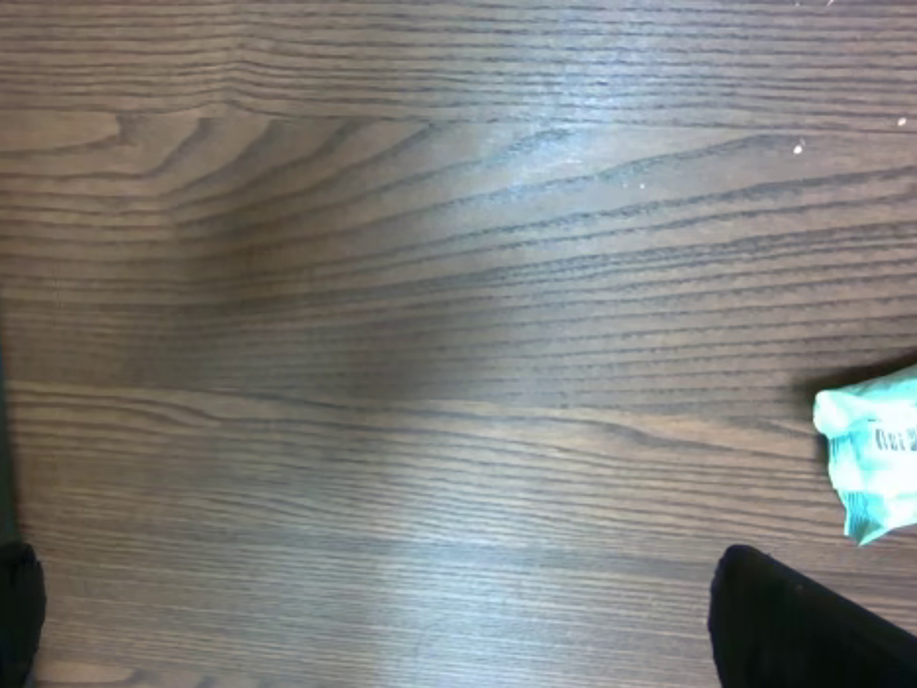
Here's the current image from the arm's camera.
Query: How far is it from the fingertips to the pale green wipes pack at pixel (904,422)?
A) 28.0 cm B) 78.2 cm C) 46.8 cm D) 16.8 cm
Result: A
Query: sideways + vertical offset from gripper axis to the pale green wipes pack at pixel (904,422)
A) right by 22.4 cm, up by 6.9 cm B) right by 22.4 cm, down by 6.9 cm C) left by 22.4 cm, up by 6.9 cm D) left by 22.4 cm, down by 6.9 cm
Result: B
